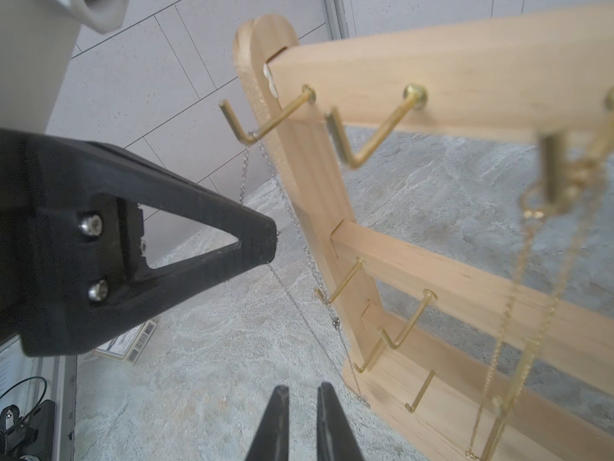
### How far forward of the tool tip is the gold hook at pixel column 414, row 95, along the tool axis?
1.9 cm.

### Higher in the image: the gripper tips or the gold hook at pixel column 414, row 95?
The gold hook at pixel column 414, row 95.

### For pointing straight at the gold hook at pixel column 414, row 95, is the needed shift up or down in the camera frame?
Up.

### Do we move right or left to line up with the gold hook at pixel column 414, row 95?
Right.

